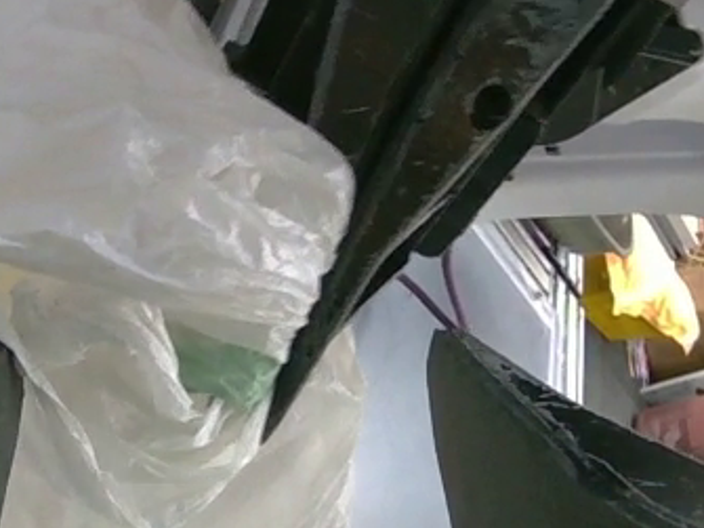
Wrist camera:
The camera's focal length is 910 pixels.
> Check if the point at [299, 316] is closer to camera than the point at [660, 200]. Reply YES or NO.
YES
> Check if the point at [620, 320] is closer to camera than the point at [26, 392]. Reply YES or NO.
NO
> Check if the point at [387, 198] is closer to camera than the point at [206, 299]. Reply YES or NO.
NO
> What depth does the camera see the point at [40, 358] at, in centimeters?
roughly 15 cm
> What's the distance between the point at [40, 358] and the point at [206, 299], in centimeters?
roughly 3 cm
